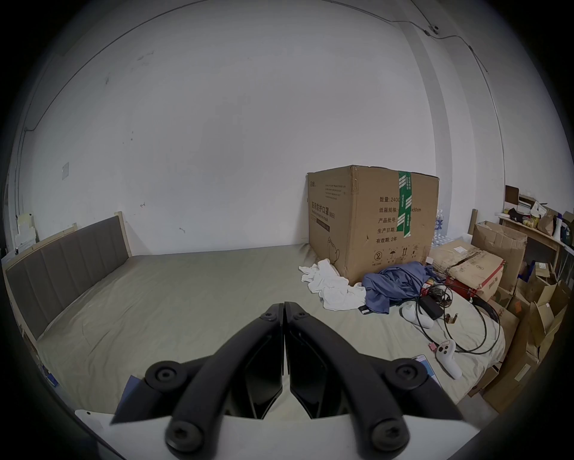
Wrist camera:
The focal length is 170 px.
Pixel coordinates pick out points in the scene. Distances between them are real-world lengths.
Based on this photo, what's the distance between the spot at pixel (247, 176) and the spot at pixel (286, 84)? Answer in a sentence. The vector from the spot at pixel (247, 176) to the spot at pixel (286, 84) has a length of 73.6cm.
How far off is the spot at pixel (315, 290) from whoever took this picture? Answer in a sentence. The distance from the camera to the spot at pixel (315, 290) is 65.6cm.
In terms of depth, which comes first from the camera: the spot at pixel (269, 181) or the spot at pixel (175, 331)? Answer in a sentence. Comparing how far the spot at pixel (269, 181) and the spot at pixel (175, 331) are from the camera, the nearer is the spot at pixel (175, 331).
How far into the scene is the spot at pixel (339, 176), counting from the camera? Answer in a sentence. The photo places the spot at pixel (339, 176) at a depth of 64.8cm.
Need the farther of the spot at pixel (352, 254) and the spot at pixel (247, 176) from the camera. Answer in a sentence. Between the spot at pixel (352, 254) and the spot at pixel (247, 176), the object deeper in the scene is the spot at pixel (247, 176).
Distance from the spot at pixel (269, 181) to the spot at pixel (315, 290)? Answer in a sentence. The estimated distance from the spot at pixel (269, 181) to the spot at pixel (315, 290) is 75.9cm.
